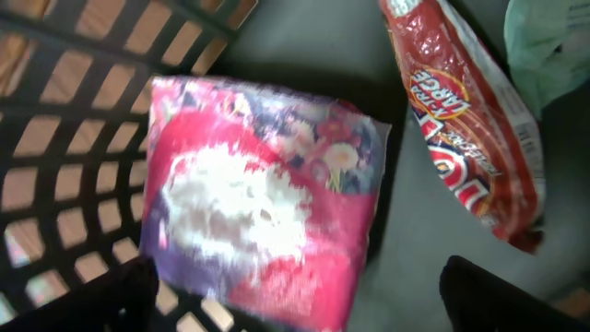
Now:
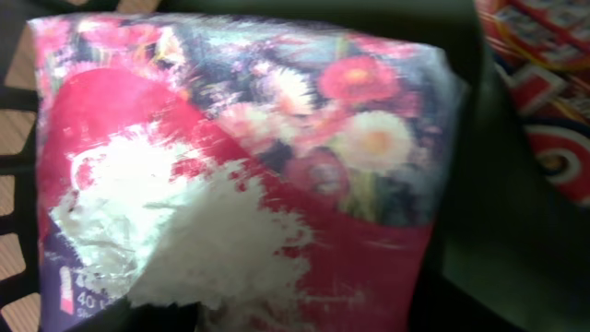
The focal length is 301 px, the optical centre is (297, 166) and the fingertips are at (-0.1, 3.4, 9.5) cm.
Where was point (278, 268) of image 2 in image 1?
[297, 214]
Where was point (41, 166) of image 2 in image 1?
[151, 161]
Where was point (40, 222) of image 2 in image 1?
[147, 193]
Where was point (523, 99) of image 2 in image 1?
[425, 132]
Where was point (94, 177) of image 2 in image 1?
[186, 169]
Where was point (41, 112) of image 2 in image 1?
[151, 130]
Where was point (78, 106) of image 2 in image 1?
[182, 130]
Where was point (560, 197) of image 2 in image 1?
[445, 185]
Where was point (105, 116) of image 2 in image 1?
[198, 136]
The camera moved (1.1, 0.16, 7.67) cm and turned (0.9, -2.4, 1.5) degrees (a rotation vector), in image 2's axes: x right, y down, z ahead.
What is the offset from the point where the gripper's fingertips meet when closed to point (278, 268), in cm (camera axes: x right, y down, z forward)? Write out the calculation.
Match in image 1: (297, 214)
Lens distortion: small
Corrected for the turn = (297, 214) rotated by (-0.9, 2.4, -1.5) degrees = (311, 219)
Disparity in y = 219 − 268 = -49 px
Pixels from centre = 219 − 166 = 53 px
Depth = (focal length × move down − pixels from centre × move ahead) / disparity = (301 × 0.16 − 53 × 7.67) / (-49) = (48.16 − 406.51) / (-49) = -358.35 / (-49) = 7.3 cm
Right of the camera = (x − centre x) × depth / focal length = (278 − 297) × 7.3 / 301 = -0.5 cm
Down from the camera = (y − centre y) × depth / focal length = (268 − 166) × 7.3 / 301 = 2.5 cm
From the fingertips = (right, down, depth) − fingertips = (-0.5, 2.5, 7.3) − (-0.1, 3.4, 9.5) = (-0.4, -0.9, -2.2) cm
Is that point where the fingertips would close? maybe
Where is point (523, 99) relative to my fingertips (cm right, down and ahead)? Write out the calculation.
Match in image 1: (425, 132)
Lens distortion: small
Corrected for the turn = (425, 132) rotated by (-0.9, 2.4, -1.5) degrees = (439, 133)
Disparity in x = 439 − 523 = -84 px
Pixels from centre = 439 − 297 = 142 px
Depth = (focal length × move right − pixels from centre × move ahead) / disparity = (301 × 1.1 − 142 × 7.67) / (-84) = (331.1 − 1089.14) / (-84) = -758.04 / (-84) = 9.0 cm
Right of the camera = (x − centre x) × depth / focal length = (523 − 297) × 9.0 / 301 = 6.8 cm
Down from the camera = (y − centre y) × depth / focal length = (99 − 166) × 9.0 / 301 = -2.0 cm
From the fingertips = (right, down, depth) − fingertips = (6.8, -2.0, 9.0) − (-0.1, 3.4, 9.5) = (6.9, -5.4, -0.5) cm
Is that point where the fingertips would close? no
